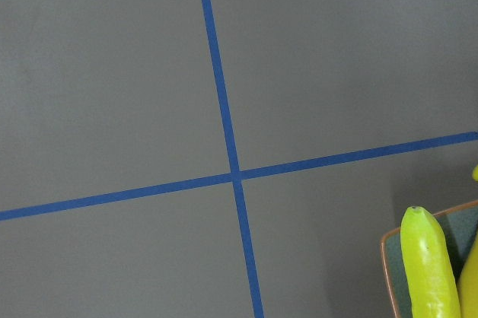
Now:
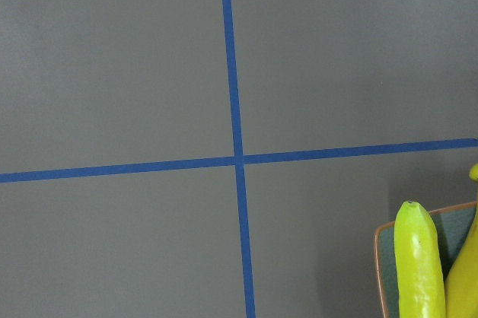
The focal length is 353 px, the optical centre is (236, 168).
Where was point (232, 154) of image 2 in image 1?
[228, 171]
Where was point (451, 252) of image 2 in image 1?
[462, 252]
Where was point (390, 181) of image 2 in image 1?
[392, 183]
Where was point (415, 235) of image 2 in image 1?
[422, 241]
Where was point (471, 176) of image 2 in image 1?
[474, 177]
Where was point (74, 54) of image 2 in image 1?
[60, 84]
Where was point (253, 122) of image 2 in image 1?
[247, 137]
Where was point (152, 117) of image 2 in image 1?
[144, 141]
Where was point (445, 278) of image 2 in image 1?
[458, 280]
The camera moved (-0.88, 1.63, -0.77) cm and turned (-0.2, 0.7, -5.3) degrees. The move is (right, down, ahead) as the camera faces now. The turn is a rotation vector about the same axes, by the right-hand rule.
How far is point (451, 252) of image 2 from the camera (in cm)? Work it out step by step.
In image 1: (462, 252)
Lens distortion: small
Without the rotation = (462, 252) rotated by (0.2, -0.7, 5.3) degrees = (447, 270)
Shift in y = 270 − 252 = 18 px
Pixels from centre = 270 − 168 = 102 px
Depth = (focal length × move down − pixels from centre × move ahead) / shift = (353 × 1.63 − 102 × (-0.77)) / 18 = (575.39 − (-78.54)) / 18 = 653.93 / 18 = 36.3 cm
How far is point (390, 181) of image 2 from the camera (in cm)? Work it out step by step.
In image 1: (392, 183)
Lens distortion: small
Without the rotation = (392, 183) rotated by (0.2, -0.7, 5.3) degrees = (385, 196)
Shift in y = 196 − 181 = 15 px
Pixels from centre = 196 − 168 = 28 px
Depth = (focal length × move down − pixels from centre × move ahead) / shift = (353 × 1.63 − 28 × (-0.77)) / 15 = (575.39 − (-21.56)) / 15 = 596.95 / 15 = 39.8 cm
